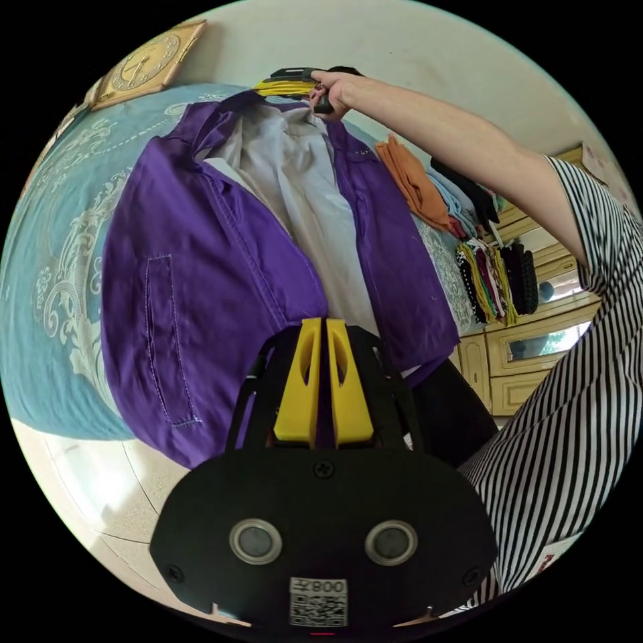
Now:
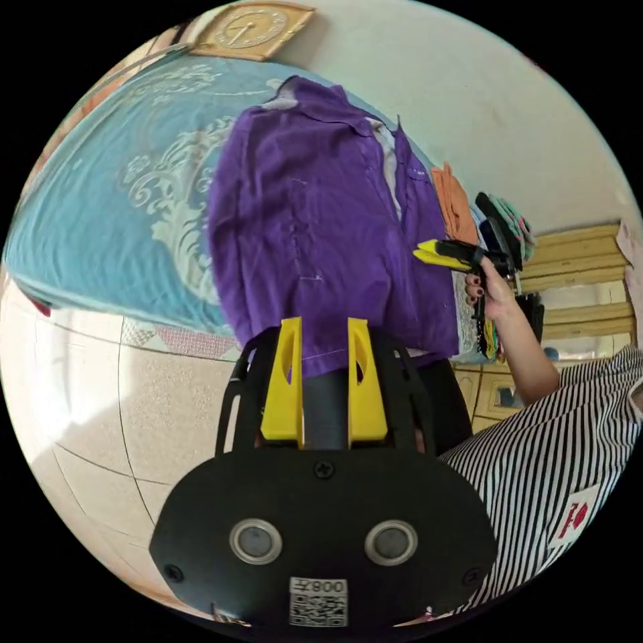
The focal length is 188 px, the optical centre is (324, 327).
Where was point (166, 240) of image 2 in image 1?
[84, 371]
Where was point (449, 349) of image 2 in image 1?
[449, 343]
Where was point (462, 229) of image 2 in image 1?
[426, 199]
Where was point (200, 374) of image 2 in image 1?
hidden
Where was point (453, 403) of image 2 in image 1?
[467, 406]
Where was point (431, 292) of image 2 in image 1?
[412, 290]
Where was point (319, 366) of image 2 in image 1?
hidden
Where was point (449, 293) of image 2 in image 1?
[432, 282]
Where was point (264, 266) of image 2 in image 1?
[184, 370]
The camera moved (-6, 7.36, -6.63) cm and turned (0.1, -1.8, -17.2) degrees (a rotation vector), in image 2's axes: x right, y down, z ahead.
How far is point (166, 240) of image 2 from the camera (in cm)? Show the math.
Match in image 1: (84, 371)
Lens distortion: too large to triangulate
Estimated depth ≈ 16.0 cm
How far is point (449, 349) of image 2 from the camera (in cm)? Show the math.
Match in image 1: (449, 343)
Lens distortion: too large to triangulate
Estimated depth ≈ 44.6 cm
